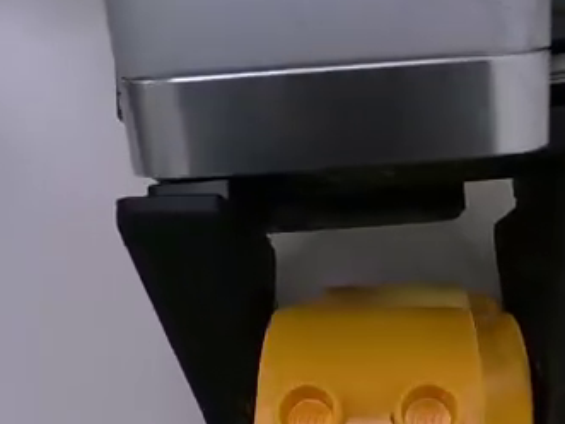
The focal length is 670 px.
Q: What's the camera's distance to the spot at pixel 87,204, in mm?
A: The depth is 218 millimeters.
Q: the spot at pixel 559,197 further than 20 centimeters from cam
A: no
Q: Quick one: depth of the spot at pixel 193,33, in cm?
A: That's 7.8 centimeters.
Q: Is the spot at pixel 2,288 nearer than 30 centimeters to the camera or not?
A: yes
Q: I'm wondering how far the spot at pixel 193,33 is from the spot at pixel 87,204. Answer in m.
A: It comes to 0.149 meters.
